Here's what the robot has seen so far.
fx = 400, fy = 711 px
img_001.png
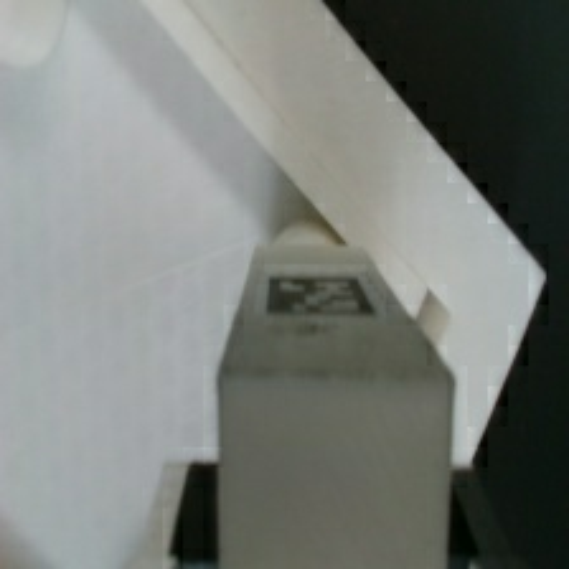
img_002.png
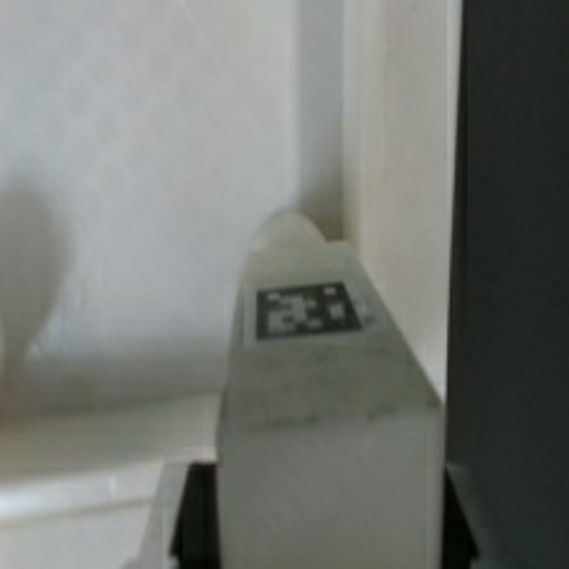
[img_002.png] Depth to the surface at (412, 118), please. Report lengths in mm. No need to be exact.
Close to 112 mm.
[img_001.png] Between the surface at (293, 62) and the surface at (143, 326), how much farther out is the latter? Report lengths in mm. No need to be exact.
Something like 36 mm.
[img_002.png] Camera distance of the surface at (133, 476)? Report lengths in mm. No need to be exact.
It's roughly 121 mm from the lens.
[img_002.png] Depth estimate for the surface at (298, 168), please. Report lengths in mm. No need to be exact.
137 mm, roughly.
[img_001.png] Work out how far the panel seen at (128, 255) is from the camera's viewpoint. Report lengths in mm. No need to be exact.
Its depth is about 142 mm.
